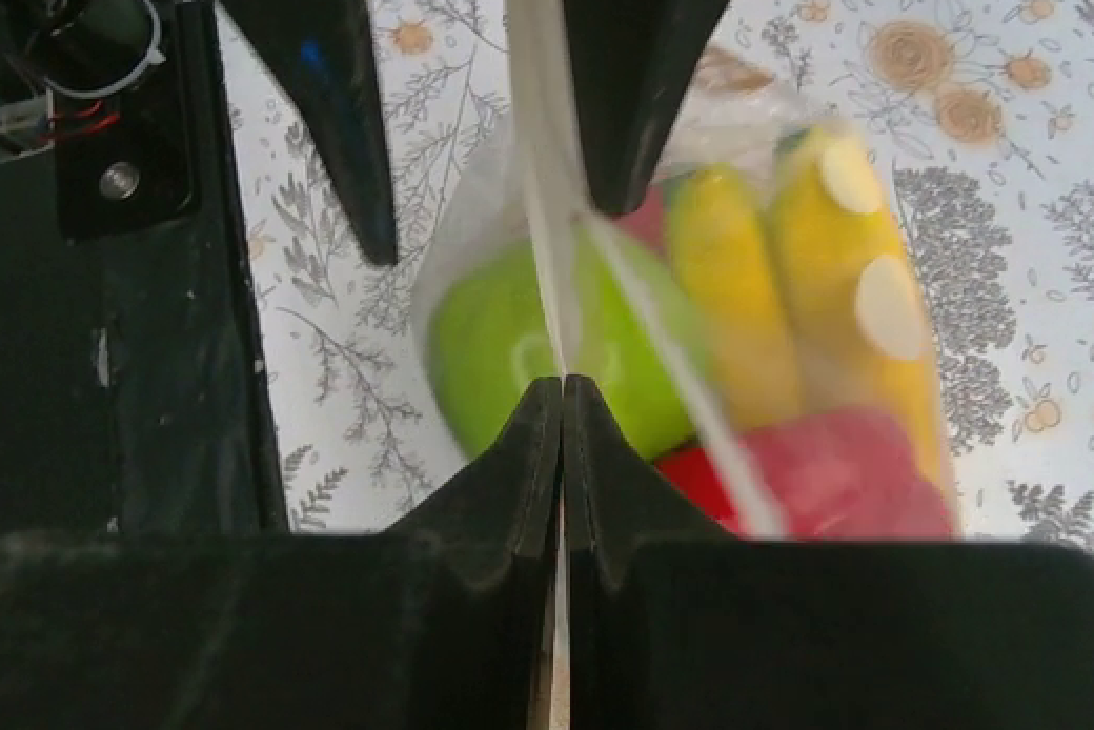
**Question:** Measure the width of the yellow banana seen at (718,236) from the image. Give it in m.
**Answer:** Somewhere near 0.024 meters.

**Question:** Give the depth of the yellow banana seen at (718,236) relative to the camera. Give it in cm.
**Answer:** That's 22.4 centimeters.

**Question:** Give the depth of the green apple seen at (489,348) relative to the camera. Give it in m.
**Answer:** The green apple seen at (489,348) sits about 0.211 meters away.

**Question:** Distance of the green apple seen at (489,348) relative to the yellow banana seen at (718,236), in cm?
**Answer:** They're about 6.9 centimeters apart.

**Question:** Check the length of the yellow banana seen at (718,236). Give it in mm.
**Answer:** Best guess, 71 millimeters.

